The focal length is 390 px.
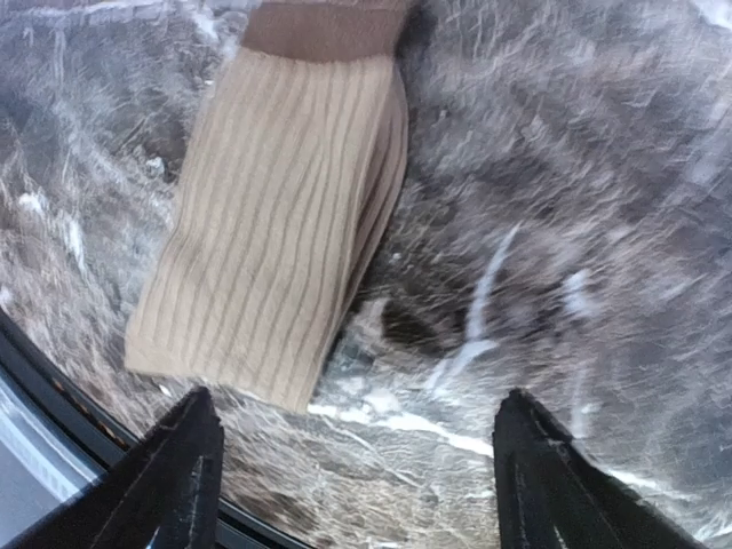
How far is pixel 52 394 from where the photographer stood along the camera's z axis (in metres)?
0.187

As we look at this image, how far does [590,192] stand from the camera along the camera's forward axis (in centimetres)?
12.3

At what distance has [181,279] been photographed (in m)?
0.151

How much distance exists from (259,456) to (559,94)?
0.197 meters

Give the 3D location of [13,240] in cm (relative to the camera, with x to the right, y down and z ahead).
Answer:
(-20.9, -2.1, 17.7)

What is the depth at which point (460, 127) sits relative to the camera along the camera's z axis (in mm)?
129

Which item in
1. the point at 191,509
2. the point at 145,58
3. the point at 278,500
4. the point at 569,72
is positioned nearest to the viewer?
the point at 191,509

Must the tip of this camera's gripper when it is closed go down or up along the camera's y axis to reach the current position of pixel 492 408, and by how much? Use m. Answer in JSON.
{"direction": "down", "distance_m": 0.023}

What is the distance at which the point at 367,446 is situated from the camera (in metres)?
0.153

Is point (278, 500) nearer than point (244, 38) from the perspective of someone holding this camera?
No

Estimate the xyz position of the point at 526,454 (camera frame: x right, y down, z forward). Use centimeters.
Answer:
(3.3, 3.4, 6.5)

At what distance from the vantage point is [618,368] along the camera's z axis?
13.1 cm

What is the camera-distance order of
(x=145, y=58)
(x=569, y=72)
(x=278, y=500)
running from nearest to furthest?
(x=569, y=72) → (x=145, y=58) → (x=278, y=500)

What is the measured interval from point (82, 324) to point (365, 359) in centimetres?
15.0

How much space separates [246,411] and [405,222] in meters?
0.105

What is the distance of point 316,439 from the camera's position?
157 mm

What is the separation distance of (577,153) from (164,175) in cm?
16.5

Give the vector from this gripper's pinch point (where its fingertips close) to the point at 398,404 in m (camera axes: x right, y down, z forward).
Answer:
(0.016, 0.021, 0.068)

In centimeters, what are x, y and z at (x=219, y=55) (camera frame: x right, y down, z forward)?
(-5.6, -9.2, 13.9)

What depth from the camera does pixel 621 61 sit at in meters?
0.112

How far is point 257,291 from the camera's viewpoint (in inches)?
5.63

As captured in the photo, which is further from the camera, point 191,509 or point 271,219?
point 271,219

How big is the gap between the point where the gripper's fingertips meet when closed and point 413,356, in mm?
67

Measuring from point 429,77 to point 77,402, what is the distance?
248 mm

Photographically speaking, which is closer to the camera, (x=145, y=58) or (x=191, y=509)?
(x=191, y=509)

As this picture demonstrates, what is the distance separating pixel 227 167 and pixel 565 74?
132mm

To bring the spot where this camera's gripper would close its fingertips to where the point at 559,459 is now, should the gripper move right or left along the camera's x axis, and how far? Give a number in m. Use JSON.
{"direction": "right", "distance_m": 0.032}
